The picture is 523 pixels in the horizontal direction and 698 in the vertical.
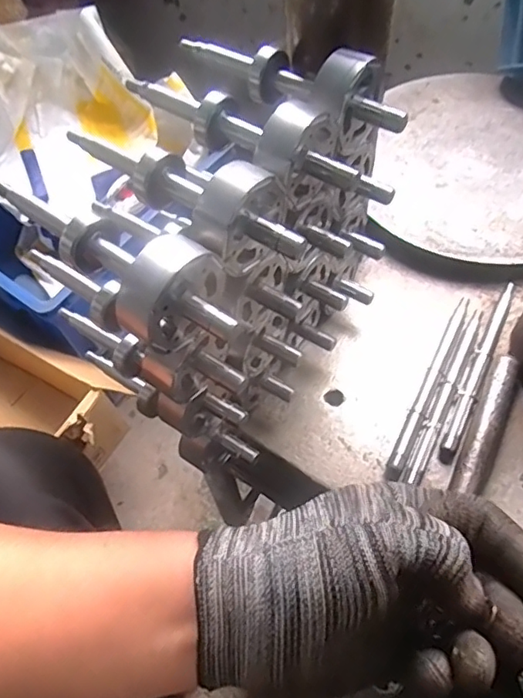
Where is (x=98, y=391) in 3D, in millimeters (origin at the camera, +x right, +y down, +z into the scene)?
(-201, 52, 683)

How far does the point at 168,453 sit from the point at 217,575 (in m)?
0.669

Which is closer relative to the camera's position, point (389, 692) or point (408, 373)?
point (408, 373)

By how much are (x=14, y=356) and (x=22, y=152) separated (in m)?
0.313

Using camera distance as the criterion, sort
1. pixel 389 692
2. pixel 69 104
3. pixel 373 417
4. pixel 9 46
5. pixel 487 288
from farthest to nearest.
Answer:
pixel 69 104 → pixel 9 46 → pixel 389 692 → pixel 487 288 → pixel 373 417

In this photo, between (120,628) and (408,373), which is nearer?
(120,628)

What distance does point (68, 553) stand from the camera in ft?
0.816

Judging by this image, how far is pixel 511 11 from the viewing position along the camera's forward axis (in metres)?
0.545

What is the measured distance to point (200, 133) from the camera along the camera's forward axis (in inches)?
12.35

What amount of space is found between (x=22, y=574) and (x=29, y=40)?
80.3 cm

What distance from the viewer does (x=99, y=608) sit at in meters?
0.230

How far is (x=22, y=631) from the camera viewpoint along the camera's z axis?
0.748ft

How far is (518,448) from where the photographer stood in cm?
39.8

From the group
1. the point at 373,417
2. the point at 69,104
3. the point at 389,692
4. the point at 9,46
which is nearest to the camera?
the point at 373,417

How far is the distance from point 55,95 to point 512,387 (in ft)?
2.610

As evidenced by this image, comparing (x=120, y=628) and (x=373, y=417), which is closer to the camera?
(x=120, y=628)

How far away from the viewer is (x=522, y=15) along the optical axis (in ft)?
1.758

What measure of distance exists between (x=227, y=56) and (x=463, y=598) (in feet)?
1.108

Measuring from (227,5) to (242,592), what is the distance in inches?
45.10

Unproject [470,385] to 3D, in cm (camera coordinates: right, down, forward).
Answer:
(15.6, 2.7, 41.3)

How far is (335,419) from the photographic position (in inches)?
16.47

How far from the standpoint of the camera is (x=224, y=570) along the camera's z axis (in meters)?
0.228

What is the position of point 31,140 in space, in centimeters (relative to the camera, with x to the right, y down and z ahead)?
(-35.5, -32.1, 85.3)
